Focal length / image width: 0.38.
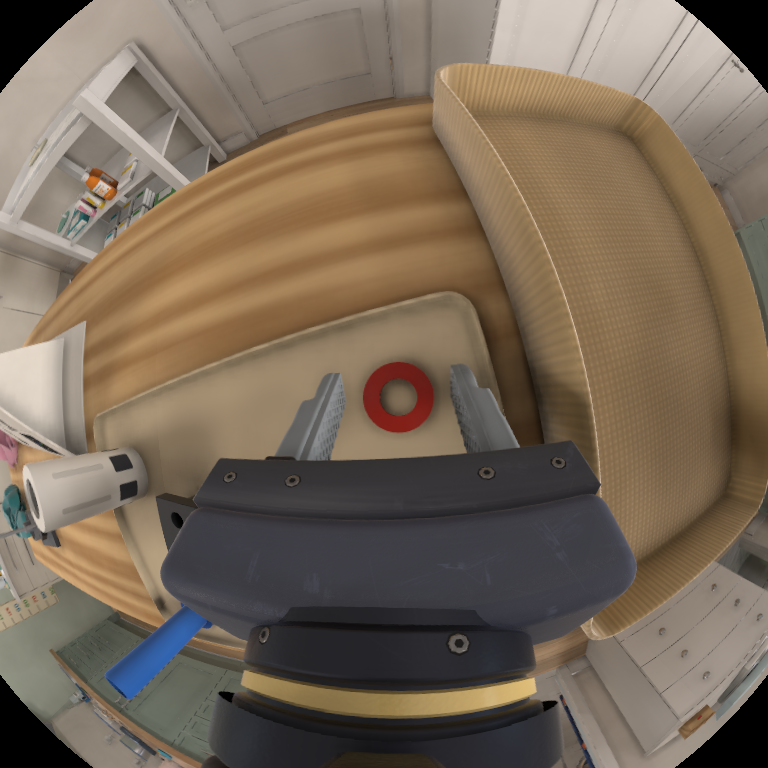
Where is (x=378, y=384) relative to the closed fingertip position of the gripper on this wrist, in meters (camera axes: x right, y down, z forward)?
(-0.011, 0.000, 0.032)

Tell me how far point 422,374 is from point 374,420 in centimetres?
4.5

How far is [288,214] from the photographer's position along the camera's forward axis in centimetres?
21.5

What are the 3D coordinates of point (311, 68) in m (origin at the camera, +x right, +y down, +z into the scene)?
(-0.348, -1.514, 0.762)

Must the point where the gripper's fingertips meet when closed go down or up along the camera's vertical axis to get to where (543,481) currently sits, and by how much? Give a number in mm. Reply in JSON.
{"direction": "down", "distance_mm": 24}

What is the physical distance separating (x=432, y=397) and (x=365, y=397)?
4.5cm

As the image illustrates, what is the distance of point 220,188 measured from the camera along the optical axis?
0.225m

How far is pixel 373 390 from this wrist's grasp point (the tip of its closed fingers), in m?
0.036

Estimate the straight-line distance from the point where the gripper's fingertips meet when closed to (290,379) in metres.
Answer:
0.087

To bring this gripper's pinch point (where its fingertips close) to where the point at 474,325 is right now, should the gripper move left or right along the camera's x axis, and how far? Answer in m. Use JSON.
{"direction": "right", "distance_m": 0.055}

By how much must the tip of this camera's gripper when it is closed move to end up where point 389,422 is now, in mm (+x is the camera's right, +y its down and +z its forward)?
(-3, 26, 31)

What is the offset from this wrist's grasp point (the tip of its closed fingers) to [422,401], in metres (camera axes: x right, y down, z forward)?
(0.019, 0.012, 0.029)

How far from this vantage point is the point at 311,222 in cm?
21.3

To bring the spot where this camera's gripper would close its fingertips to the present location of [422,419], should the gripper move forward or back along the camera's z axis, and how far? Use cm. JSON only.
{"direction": "forward", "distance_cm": 2.9}

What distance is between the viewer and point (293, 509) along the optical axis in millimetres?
63

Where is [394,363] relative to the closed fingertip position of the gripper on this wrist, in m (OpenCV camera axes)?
(0.000, -0.014, 0.032)

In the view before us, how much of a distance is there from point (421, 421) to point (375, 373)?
45mm

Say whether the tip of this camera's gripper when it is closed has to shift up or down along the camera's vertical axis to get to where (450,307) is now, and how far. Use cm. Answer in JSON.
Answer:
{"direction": "up", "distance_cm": 5.4}

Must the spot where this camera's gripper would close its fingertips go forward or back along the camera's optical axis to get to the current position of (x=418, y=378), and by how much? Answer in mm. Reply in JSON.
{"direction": "forward", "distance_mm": 30}

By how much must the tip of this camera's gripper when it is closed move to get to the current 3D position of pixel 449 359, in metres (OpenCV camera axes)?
(0.038, -0.017, 0.033)
